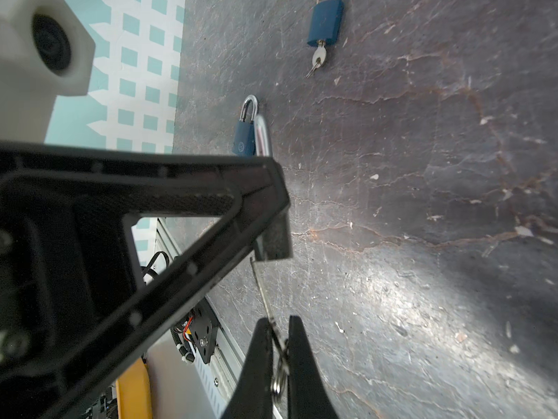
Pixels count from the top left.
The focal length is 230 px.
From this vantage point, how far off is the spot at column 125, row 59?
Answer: Close to 19.8 inches.
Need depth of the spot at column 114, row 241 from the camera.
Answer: Close to 3.2 inches.
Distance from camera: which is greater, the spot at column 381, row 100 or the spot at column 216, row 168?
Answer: The spot at column 381, row 100 is further away.
